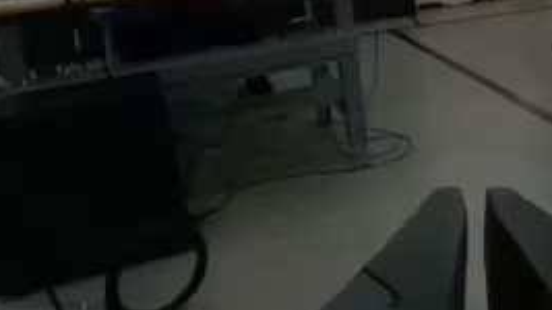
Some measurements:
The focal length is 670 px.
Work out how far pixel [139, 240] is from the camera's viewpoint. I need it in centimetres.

234.6 centimetres

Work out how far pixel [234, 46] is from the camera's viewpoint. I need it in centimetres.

265.3 centimetres

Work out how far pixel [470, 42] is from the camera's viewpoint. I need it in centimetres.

402.6 centimetres

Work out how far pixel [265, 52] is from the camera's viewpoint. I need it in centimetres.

252.6 centimetres

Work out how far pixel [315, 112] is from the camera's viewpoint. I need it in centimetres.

327.2 centimetres

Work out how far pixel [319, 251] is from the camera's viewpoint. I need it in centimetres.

218.9 centimetres

